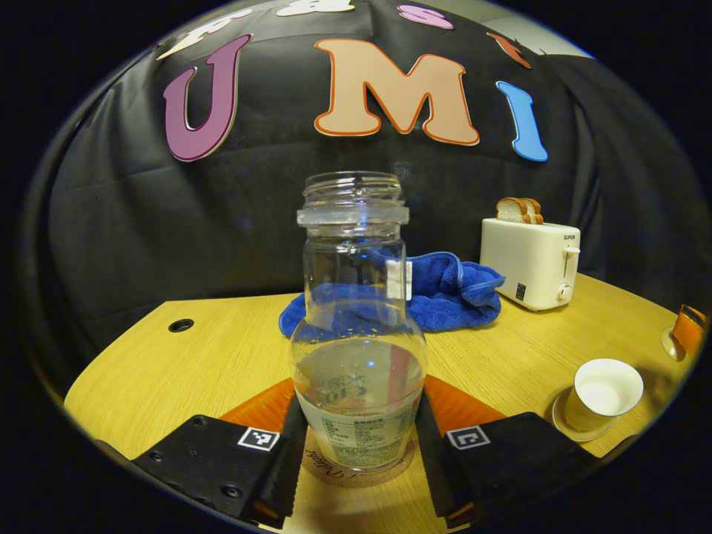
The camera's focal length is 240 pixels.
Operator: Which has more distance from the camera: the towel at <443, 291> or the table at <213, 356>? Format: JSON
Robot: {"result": "towel"}
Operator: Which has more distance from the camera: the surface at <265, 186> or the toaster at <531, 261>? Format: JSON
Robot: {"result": "surface at <265, 186>"}
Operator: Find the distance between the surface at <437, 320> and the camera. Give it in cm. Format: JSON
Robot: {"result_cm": 29.5}
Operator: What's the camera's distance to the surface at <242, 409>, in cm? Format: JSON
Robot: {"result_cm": 8.4}
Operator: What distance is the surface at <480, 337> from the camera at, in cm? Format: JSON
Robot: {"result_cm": 27.5}
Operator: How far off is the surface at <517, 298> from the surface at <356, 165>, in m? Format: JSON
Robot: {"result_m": 0.395}
